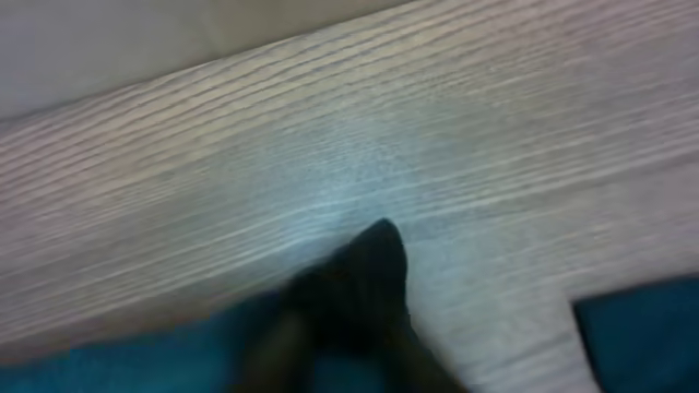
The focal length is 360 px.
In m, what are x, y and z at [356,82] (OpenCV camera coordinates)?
(0.007, -0.082, 0.258)

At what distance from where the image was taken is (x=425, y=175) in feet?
0.80

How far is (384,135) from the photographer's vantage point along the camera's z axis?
0.25m

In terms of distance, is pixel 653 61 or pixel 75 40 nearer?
pixel 75 40

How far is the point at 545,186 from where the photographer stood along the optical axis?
0.24 metres

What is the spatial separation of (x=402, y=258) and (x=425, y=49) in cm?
15.3

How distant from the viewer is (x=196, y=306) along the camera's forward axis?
236 millimetres

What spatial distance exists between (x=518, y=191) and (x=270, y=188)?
0.556 feet

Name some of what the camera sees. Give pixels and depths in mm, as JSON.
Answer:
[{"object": "shirt", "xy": [142, 360], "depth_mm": 226}]

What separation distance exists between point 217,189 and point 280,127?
6.2cm

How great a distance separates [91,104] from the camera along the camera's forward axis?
267 mm

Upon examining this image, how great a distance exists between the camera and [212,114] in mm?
260

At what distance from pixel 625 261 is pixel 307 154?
0.22m

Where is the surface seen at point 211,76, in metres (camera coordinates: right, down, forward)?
(-0.102, -0.089, 0.266)

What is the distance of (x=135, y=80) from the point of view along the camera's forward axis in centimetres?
26.5

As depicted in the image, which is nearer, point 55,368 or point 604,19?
point 55,368

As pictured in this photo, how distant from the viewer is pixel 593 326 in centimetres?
21.4
